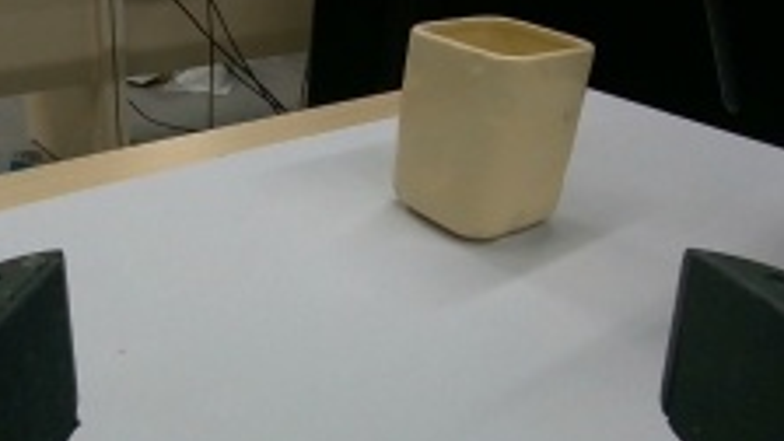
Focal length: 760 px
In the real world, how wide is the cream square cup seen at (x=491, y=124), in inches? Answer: About 4.0 inches, judging by the image.
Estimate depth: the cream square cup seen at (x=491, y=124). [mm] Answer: 421 millimeters.
